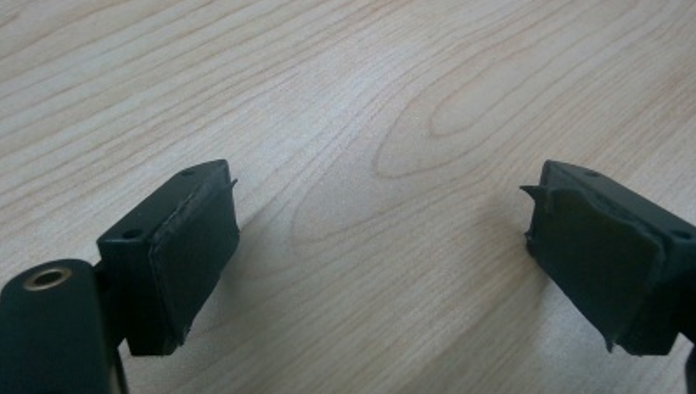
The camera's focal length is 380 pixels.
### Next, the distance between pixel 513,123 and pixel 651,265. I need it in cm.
roughly 6.7 cm

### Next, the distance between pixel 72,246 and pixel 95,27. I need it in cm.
roughly 8.2 cm

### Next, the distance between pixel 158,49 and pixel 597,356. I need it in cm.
roughly 15.9 cm

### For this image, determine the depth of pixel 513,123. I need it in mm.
roughly 117 mm

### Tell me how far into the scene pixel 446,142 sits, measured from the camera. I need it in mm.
roughly 114 mm

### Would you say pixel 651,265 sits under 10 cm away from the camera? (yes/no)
yes

